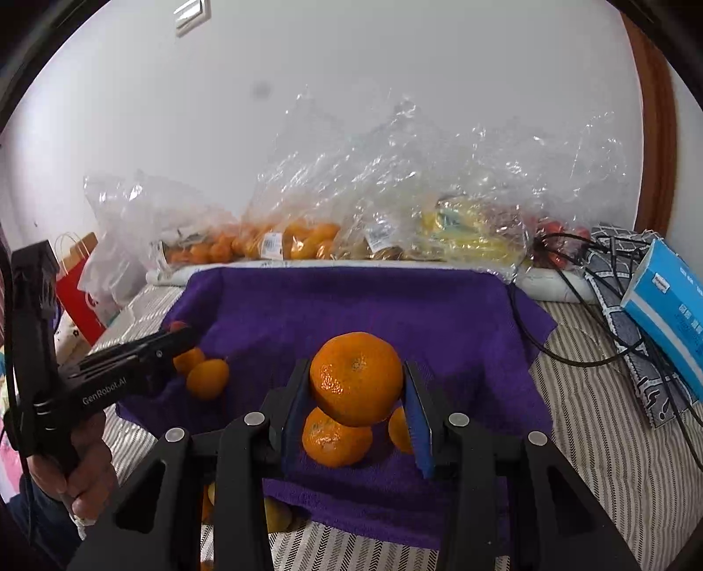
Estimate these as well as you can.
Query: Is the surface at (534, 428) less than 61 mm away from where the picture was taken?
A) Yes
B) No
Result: B
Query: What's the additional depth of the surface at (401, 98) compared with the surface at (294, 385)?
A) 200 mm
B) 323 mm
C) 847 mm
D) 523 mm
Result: A
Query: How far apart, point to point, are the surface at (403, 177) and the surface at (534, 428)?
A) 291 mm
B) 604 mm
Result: A
